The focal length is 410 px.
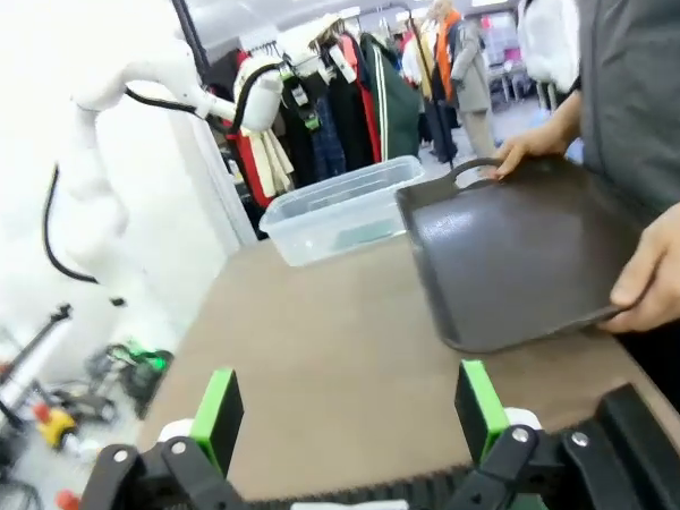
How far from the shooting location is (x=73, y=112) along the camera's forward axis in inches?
28.50

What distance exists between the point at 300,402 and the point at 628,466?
1.122ft

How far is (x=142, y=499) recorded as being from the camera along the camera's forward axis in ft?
0.313

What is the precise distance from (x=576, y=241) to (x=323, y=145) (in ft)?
5.132

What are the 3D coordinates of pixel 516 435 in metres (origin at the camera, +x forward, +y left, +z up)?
(0.103, -0.051, -0.052)

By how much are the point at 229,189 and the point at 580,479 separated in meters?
2.330

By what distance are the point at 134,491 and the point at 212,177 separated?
7.038 ft

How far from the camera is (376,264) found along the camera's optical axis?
696 millimetres

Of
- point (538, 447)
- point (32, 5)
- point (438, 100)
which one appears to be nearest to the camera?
point (538, 447)

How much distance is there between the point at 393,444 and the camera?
347mm

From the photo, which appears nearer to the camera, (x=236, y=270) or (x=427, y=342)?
(x=427, y=342)

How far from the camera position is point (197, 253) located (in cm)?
198.8

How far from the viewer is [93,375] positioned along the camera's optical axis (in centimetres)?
91.0

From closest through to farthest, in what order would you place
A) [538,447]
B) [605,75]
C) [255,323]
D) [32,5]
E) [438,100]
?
[538,447]
[605,75]
[255,323]
[32,5]
[438,100]

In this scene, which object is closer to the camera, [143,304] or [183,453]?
[183,453]

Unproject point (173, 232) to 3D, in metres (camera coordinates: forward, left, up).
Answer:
(1.951, 0.837, 0.112)

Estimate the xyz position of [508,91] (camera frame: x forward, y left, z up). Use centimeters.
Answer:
(656.5, -303.3, 295.9)

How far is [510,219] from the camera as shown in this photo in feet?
1.666

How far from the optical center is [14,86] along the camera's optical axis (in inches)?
55.98

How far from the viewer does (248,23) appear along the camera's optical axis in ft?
16.484

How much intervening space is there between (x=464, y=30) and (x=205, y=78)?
2040 millimetres

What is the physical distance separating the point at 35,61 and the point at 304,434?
224.4 cm

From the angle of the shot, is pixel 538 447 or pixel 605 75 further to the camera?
pixel 605 75
